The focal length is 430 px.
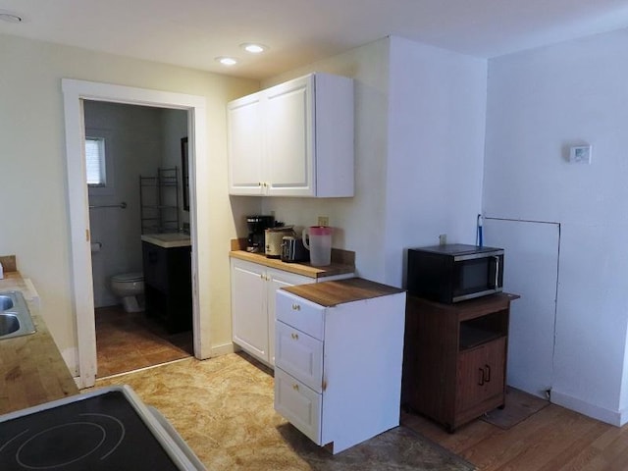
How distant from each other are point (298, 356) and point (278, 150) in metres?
1.38

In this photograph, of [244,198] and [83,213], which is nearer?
[83,213]

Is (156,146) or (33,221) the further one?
(156,146)

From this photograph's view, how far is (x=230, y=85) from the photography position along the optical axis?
3445 mm

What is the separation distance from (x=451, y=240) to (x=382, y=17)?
1.54 m

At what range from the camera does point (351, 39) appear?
258 centimetres

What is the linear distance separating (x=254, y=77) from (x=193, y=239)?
140cm

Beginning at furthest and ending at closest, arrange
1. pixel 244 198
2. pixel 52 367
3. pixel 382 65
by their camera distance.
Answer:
pixel 244 198
pixel 382 65
pixel 52 367

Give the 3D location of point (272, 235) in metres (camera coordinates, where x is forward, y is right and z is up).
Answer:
(3.14, -0.30, 0.00)

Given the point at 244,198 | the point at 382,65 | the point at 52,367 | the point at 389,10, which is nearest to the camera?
the point at 52,367

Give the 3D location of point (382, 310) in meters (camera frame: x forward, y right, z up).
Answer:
(2.36, 0.37, -0.41)

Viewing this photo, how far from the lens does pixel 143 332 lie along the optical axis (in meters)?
4.12

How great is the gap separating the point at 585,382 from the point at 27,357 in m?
2.94

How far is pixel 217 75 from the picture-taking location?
337 centimetres

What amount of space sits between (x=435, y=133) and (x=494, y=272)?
0.96 m

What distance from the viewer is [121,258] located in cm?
500

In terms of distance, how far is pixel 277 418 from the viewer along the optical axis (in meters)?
2.60

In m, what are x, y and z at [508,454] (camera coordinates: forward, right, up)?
(2.27, 1.02, -1.15)

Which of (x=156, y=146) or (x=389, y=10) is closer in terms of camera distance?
(x=389, y=10)

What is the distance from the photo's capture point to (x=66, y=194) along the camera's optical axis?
111 inches

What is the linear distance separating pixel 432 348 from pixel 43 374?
6.48ft

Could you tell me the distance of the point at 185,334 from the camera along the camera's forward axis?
13.4 ft

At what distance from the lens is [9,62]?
2.58m
